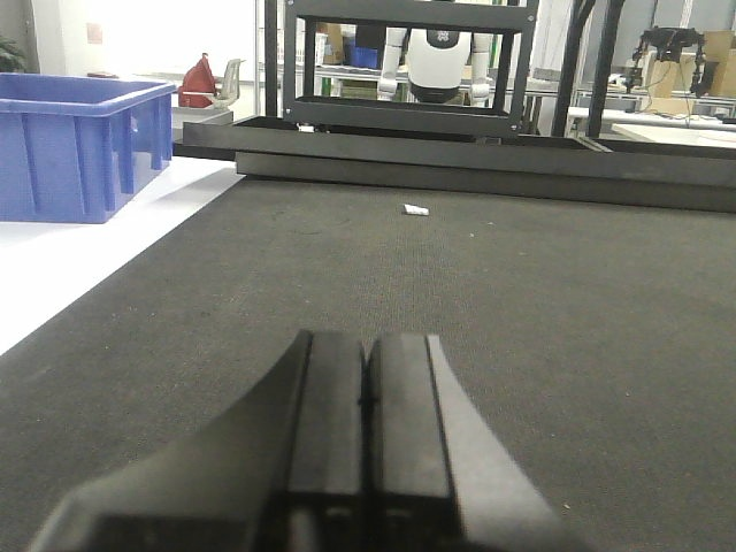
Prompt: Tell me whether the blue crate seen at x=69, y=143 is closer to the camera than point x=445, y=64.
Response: Yes

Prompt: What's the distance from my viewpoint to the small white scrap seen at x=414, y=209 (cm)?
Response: 79.2 centimeters

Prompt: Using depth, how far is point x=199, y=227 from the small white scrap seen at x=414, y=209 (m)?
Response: 0.291 meters

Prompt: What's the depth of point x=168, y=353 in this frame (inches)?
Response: 16.2 inches

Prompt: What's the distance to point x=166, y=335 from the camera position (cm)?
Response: 43.9 centimeters

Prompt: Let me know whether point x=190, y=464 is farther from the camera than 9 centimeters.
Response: No

